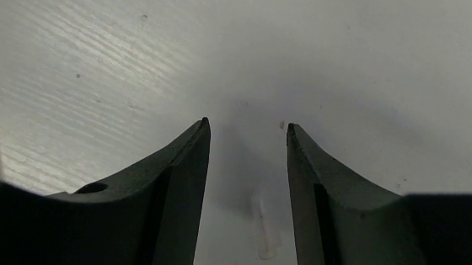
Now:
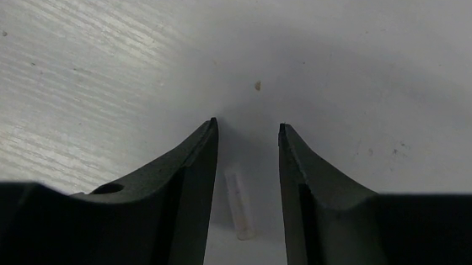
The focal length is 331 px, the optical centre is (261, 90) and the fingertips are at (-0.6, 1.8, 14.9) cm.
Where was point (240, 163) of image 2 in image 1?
[264, 192]
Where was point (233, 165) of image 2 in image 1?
[257, 193]
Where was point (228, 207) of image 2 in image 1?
[251, 231]
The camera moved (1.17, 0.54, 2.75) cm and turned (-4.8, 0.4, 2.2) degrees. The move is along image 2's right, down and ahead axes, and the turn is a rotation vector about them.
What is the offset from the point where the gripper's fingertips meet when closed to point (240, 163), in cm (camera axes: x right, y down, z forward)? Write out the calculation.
In image 1: (264, 192)
Lens distortion: small
Corrected for the turn = (264, 192) rotated by (4.8, -0.4, -2.2) degrees = (265, 162)
Parallax in x = 265 - 240 = 25 px
Pixels from centre = 265 - 261 = 4 px
Depth = (focal length * move right - pixels from centre * move ahead) / parallax = (331 * 1.17 - 4 * 2.75) / 25 = (387.27 - 11) / 25 = 376.27 / 25 = 15.1 cm
Right of the camera = (x - centre x) * depth / focal length = (240 - 261) * 15.1 / 331 = -1.0 cm
Down from the camera = (y - centre y) * depth / focal length = (163 - 90) * 15.1 / 331 = 3.3 cm
Offset = (right, down, depth) - fingertips = (-1.0, 3.3, 15.1) - (-0.6, 1.8, 14.9) = (-0.4, 1.5, 0.2) cm
Between the fingers? maybe
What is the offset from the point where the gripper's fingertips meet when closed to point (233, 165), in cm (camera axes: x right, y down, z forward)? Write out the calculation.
In image 1: (257, 193)
Lens distortion: small
Corrected for the turn = (257, 193) rotated by (4.8, -0.4, -2.2) degrees = (258, 163)
Parallax in x = 258 - 233 = 25 px
Pixels from centre = 258 - 261 = -3 px
Depth = (focal length * move right - pixels from centre * move ahead) / parallax = (331 * 1.17 - (-3) * 2.75) / 25 = (387.27 - (-8.25)) / 25 = 395.52 / 25 = 15.8 cm
Right of the camera = (x - centre x) * depth / focal length = (233 - 261) * 15.8 / 331 = -1.3 cm
Down from the camera = (y - centre y) * depth / focal length = (165 - 90) * 15.8 / 331 = 3.6 cm
Offset = (right, down, depth) - fingertips = (-1.3, 3.6, 15.8) - (-0.6, 1.8, 14.9) = (-0.7, 1.8, 0.9) cm
Between the fingers? no
